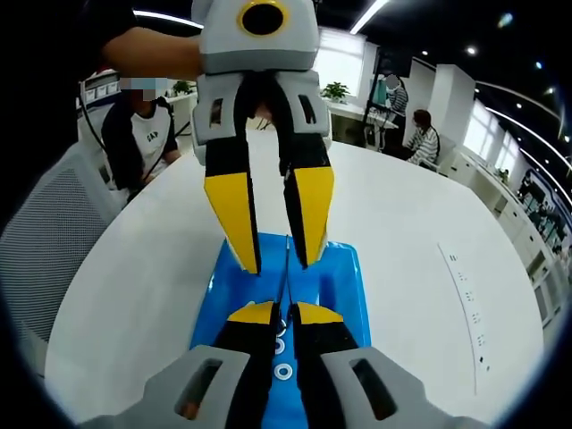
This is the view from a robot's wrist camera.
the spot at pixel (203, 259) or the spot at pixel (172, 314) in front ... the spot at pixel (172, 314)
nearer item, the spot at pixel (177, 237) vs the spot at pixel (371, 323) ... the spot at pixel (371, 323)
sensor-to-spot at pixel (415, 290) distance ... 19.7 cm
